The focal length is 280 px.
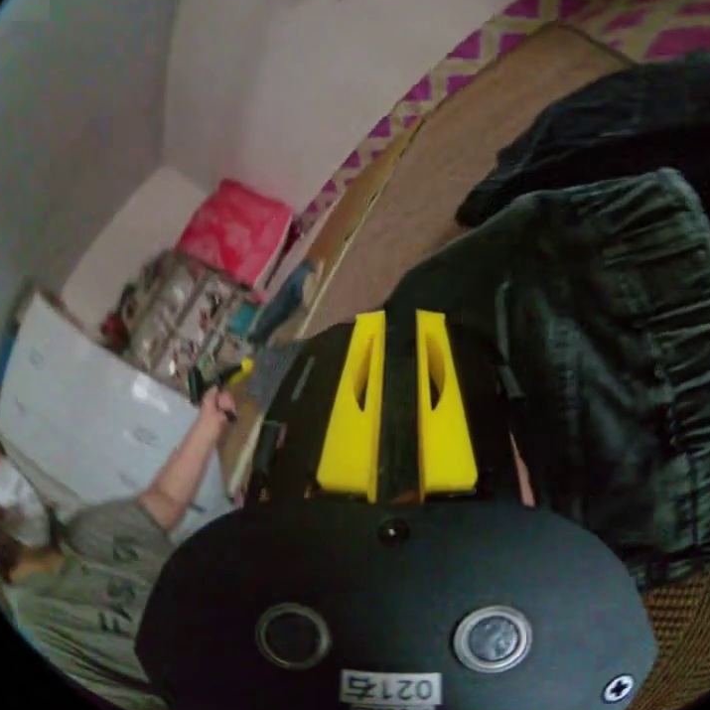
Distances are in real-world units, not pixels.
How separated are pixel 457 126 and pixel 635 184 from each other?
2.838 feet

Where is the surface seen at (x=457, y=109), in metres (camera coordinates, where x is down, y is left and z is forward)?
(-0.955, -0.369, 0.778)

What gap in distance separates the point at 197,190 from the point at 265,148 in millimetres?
1289

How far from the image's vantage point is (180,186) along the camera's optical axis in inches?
102.24

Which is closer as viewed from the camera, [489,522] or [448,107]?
[489,522]

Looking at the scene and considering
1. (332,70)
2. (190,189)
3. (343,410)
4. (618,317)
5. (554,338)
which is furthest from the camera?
(190,189)

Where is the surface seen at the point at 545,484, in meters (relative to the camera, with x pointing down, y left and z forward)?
(0.079, -0.106, 0.131)

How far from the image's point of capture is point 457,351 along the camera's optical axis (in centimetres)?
9.0

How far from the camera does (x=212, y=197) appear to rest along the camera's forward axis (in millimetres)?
2521

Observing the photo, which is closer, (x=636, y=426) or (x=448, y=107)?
(x=636, y=426)

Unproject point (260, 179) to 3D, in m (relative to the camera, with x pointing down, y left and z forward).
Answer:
(-1.667, 0.993, 2.365)

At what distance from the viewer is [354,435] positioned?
0.073 meters

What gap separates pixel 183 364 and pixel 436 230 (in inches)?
119.30

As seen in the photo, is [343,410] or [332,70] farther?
[332,70]

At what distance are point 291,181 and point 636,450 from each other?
282.3 centimetres

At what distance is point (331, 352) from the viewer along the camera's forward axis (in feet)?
0.321

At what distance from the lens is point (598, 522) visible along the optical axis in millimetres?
101

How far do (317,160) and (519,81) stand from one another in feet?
6.107

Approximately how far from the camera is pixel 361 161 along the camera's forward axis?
1.783 metres

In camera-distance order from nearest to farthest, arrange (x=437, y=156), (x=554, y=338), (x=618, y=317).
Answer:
(x=618, y=317)
(x=554, y=338)
(x=437, y=156)

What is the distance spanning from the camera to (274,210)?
104.27 inches

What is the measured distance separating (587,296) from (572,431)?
0.276ft

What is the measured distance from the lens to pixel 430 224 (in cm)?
49.9
